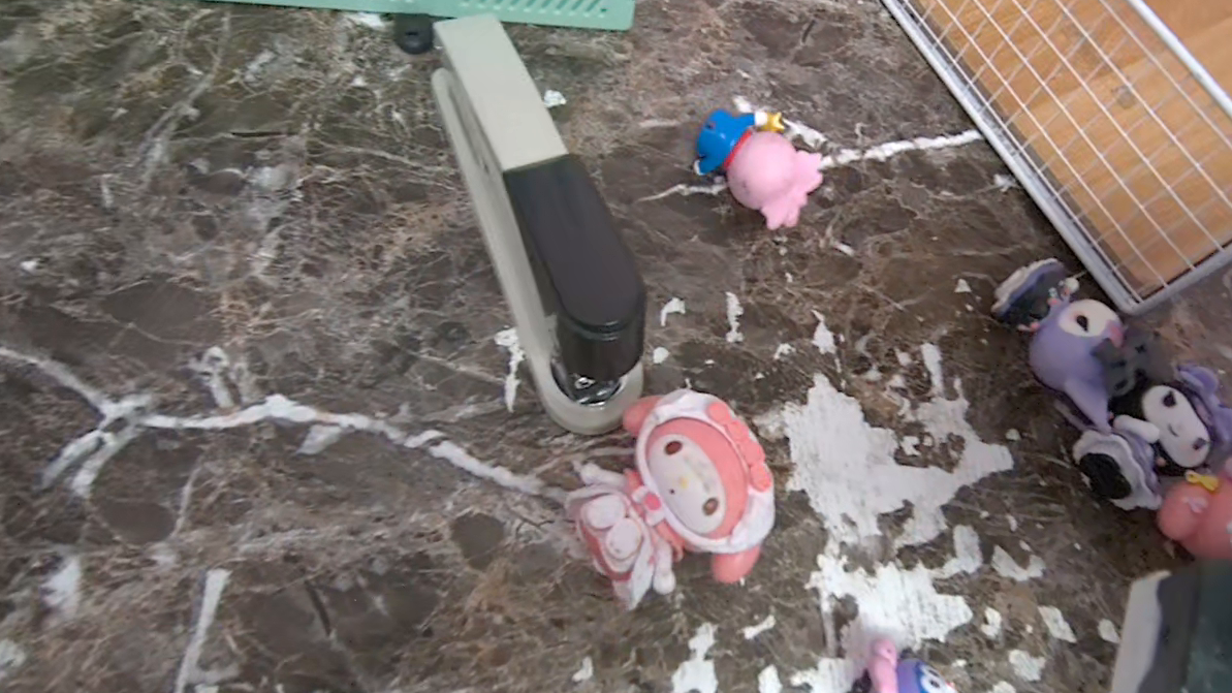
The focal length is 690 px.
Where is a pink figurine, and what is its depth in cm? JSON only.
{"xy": [697, 496], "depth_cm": 20.4}
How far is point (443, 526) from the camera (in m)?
0.223
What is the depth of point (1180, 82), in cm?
35.8
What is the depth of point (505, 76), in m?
0.242
